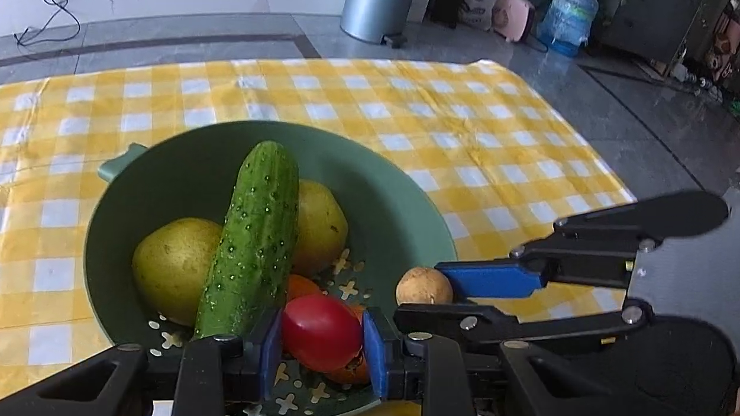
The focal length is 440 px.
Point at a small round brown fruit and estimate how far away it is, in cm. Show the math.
Location: (421, 284)
Endpoints: (397, 285), (450, 285)
Apparent size = 450 - 397 = 53 px
Real size: about 2.4 cm
Depth = focal length * real size / apparent size = 440 * 2.4 / 53 = 19.9 cm
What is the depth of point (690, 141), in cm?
186.7
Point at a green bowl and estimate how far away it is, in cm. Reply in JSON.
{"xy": [184, 174], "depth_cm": 25.9}
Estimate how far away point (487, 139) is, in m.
0.470
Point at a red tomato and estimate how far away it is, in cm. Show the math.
Location: (319, 329)
Endpoints: (287, 303), (351, 359)
Apparent size = sqrt((351 - 287)^2 + (359 - 303)^2) = 85 px
Real size: about 2.8 cm
Depth = focal length * real size / apparent size = 440 * 2.8 / 85 = 14.5 cm
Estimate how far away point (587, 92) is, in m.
1.789
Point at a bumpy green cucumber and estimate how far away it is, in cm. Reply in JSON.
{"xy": [247, 279], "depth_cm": 18.9}
